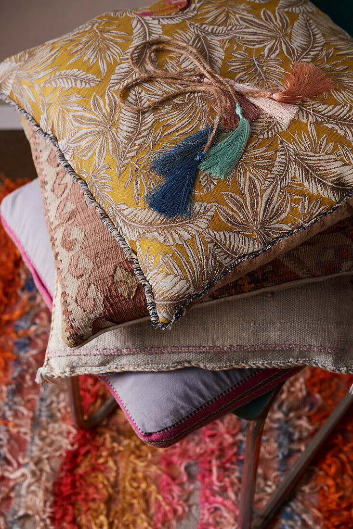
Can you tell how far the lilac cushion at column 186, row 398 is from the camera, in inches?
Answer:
41.9 inches.
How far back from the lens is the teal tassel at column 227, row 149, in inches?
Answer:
37.2 inches.
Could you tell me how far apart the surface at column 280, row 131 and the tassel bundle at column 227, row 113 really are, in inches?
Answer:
3.0 inches.
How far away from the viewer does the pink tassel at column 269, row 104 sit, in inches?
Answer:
38.6 inches.
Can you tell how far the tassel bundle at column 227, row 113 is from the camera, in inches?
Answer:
38.6 inches.
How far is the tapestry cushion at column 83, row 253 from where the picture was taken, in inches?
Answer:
40.1 inches.
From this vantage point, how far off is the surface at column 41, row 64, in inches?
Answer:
41.8 inches.
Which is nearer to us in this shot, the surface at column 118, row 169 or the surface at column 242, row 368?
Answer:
The surface at column 118, row 169.
